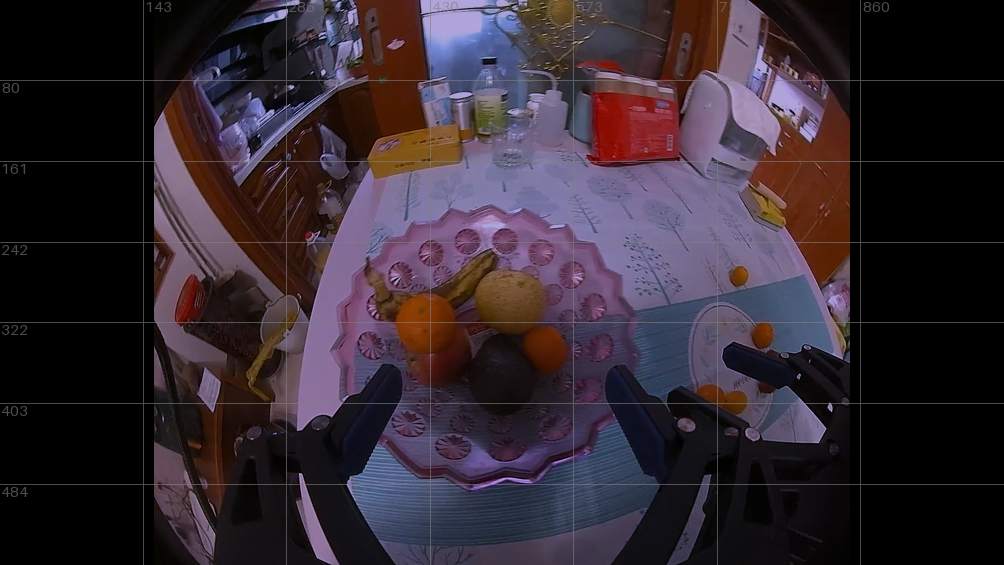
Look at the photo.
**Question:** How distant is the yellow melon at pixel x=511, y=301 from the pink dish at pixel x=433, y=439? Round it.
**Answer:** 5 inches

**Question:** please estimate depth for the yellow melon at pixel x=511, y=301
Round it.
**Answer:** 9 inches

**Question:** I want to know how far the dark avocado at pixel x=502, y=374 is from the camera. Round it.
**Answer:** 8 inches

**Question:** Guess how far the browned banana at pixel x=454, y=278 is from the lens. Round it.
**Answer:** 11 inches

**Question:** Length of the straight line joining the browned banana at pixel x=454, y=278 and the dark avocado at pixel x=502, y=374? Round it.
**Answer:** 5 inches

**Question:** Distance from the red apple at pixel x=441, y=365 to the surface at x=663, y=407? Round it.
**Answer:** 7 inches

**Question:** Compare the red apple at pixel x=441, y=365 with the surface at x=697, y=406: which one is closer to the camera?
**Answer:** the surface at x=697, y=406

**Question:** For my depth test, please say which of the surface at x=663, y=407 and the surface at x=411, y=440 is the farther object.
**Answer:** the surface at x=411, y=440

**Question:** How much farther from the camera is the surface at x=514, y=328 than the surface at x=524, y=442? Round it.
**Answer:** 2 inches

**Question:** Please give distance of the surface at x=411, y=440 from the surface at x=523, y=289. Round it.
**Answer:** 6 inches

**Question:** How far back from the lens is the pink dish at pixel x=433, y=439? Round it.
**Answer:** 8 inches

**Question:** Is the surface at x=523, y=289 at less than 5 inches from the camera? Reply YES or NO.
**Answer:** NO

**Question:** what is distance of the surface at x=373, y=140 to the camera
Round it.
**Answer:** 66 inches

